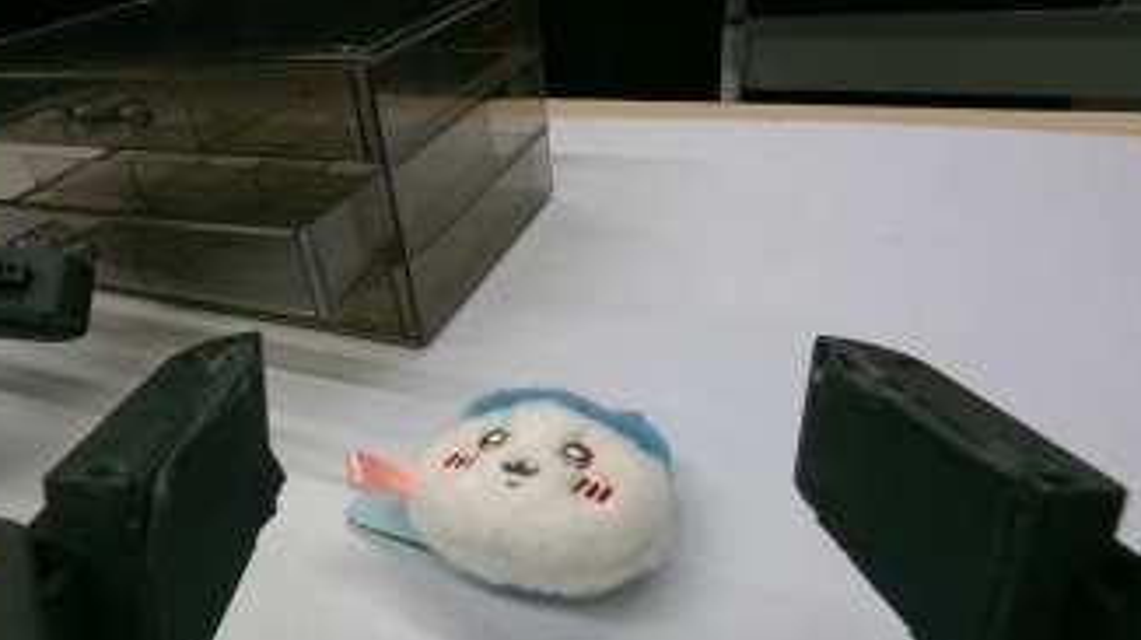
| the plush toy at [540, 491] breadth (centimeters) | 7.3 |
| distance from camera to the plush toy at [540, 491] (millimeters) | 168 |
